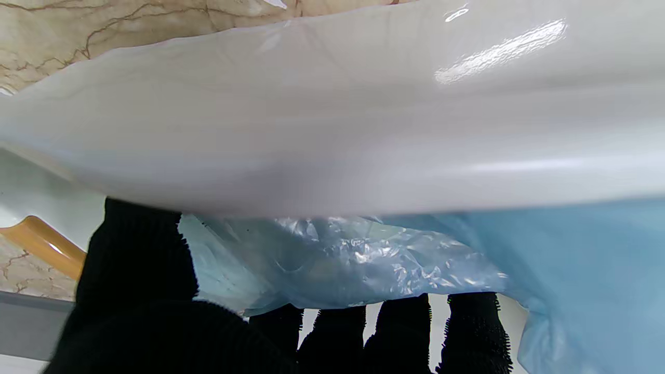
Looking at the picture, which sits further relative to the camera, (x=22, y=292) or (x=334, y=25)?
(x=22, y=292)

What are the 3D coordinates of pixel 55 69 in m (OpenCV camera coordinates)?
(-0.155, -0.073, 0.160)

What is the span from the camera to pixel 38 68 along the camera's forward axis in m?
0.161

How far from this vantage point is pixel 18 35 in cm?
14.8

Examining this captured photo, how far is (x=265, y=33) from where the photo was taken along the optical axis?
13.7 cm

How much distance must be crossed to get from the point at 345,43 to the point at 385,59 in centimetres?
2.1

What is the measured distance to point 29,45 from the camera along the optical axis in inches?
5.98

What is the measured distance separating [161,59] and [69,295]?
453 millimetres

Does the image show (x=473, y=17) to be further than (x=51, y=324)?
No

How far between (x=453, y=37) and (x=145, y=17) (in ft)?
0.491

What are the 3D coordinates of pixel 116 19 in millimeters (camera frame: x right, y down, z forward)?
(-105, -89, 140)

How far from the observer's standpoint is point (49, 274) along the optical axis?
367 mm

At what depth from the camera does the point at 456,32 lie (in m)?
0.130

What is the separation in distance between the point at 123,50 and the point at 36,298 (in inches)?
18.98

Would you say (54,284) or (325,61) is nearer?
(325,61)

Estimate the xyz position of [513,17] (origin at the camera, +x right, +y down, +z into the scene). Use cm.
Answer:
(8.5, -8.1, 12.7)

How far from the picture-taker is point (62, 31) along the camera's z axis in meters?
0.146

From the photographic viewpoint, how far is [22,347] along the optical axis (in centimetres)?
37.0

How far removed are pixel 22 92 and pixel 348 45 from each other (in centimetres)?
20.0

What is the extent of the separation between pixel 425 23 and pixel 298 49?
0.060 meters

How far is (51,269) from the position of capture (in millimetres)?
357
